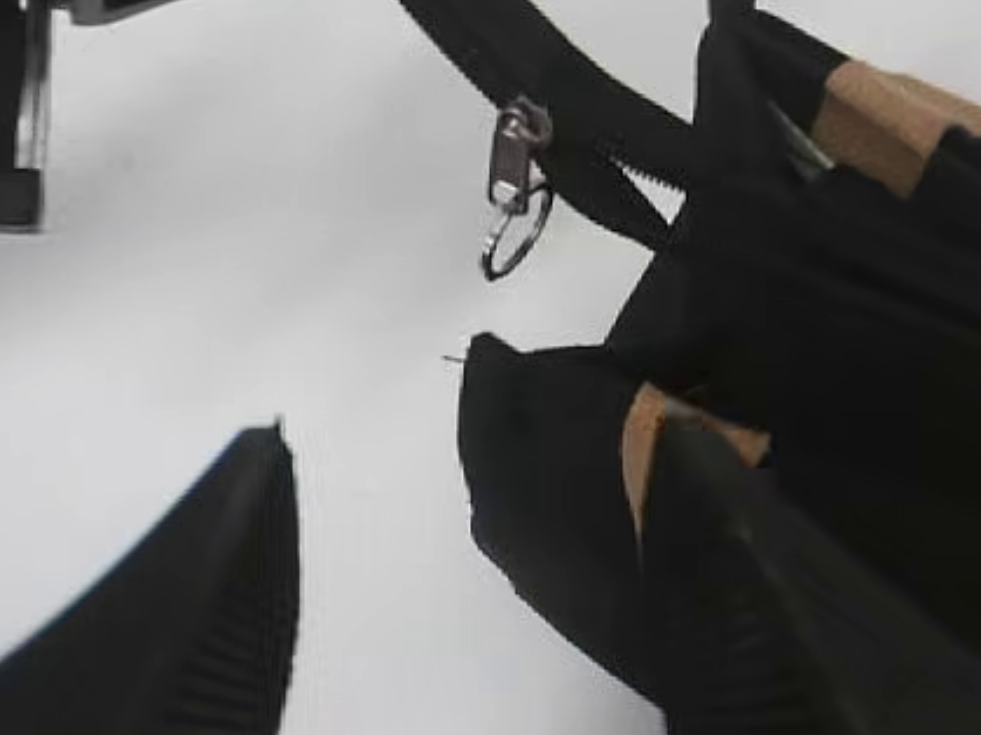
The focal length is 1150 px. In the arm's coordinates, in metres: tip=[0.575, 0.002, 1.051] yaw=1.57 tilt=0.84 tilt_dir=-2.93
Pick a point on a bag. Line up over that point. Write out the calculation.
Bag: pixel (947, 366)
Where the gripper would land: (648, 673)
Error right in the picture ≈ 0.069 m
Error up in the picture ≈ 0.040 m
Picture right, in the arm's axes = (cos(yaw), sin(yaw)) = (cos(1.57), sin(1.57)) = (0.001, 1.000)
Picture up, in the arm's axes = (-sin(yaw), cos(yaw)) = (-1.000, 0.001)
Move = error right × picture right + error up × picture up = 0.069 × (0.001, 1.000) + 0.040 × (-1.000, 0.001) = (-0.040, 0.069) m
Goal = tip + move = (0.575, 0.002) + (-0.040, 0.069) = (0.535, 0.071) m
Distance to move = √((-0.040)² + 0.069²) = 0.080 m
Lined up to begin with (within 0.02 m)? 0.080 ≥ 0.02, so no
